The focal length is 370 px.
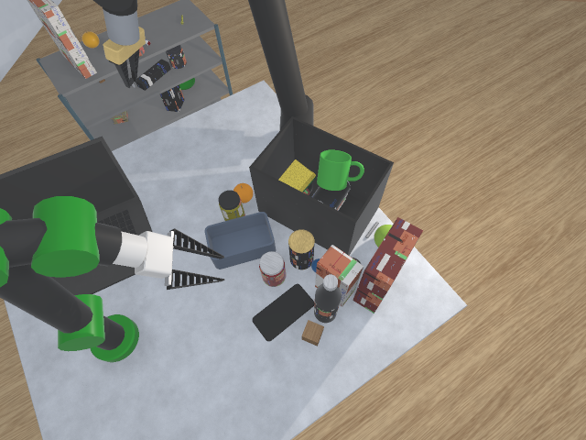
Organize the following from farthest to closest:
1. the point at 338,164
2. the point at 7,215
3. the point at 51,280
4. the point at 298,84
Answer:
the point at 298,84
the point at 338,164
the point at 51,280
the point at 7,215

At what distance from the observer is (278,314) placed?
966 mm

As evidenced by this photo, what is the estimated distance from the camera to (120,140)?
5.991 ft

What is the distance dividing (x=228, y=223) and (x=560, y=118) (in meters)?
2.323

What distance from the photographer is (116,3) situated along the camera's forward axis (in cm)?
78.3

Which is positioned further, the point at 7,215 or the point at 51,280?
the point at 51,280

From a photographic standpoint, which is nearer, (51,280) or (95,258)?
(95,258)

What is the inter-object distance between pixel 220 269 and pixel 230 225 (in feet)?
0.404

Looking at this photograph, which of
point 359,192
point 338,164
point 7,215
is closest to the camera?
point 7,215

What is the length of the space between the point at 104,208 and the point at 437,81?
224.5 centimetres

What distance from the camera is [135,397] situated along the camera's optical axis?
889mm

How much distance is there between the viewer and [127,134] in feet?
6.052

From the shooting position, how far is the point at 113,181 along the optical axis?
108.5cm

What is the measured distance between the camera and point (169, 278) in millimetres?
674

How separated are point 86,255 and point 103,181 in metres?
0.606

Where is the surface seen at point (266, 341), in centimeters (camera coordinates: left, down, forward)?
(6.6, 30.6, 94.3)

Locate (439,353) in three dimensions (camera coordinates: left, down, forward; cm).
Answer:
(-65.3, 59.6, 167.1)

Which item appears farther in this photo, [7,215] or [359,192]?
[359,192]

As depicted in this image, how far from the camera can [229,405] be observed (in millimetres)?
875

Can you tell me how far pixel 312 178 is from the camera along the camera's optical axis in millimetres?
1031

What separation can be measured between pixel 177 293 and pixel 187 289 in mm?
29

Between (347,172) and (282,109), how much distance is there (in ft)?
0.961

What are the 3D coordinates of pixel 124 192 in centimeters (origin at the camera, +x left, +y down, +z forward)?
(50.2, -8.3, 111.6)
